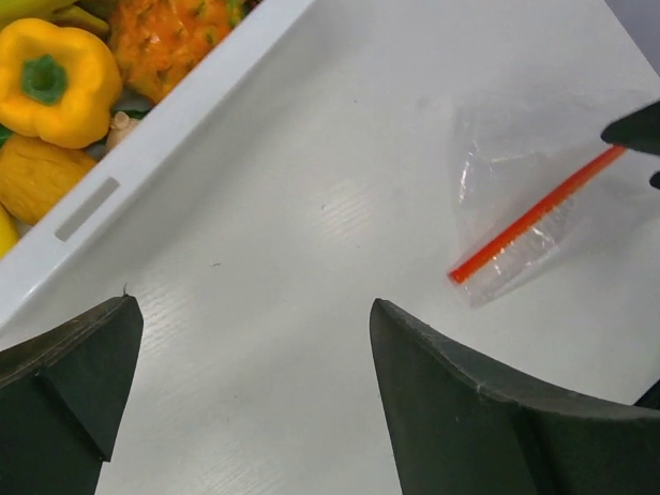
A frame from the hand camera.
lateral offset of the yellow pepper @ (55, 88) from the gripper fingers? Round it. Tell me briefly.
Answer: Maybe 12 cm to the left.
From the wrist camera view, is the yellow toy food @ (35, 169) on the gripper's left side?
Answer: Yes
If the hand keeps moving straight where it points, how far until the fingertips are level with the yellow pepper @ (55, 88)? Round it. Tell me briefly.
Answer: Approx. 17 cm.
